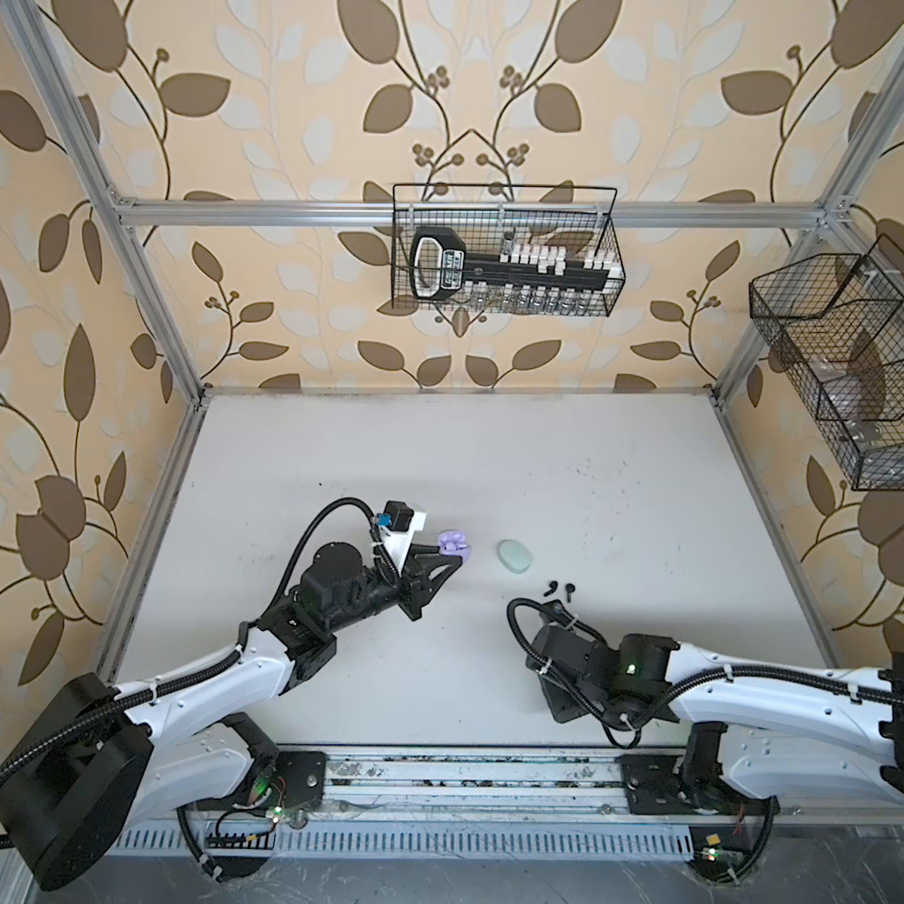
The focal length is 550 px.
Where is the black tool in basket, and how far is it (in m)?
(441, 264), 0.848 m
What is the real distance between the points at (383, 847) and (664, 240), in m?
1.040
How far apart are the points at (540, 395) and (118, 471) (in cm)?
84.5
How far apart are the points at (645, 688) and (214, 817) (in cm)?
57.8
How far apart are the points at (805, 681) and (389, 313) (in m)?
0.878
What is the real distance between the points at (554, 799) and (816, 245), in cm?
98.0
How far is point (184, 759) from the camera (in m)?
0.555
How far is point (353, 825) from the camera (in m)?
0.722
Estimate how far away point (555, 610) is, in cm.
75.5
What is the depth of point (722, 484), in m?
1.076
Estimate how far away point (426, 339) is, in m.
1.158
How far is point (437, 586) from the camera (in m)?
0.742
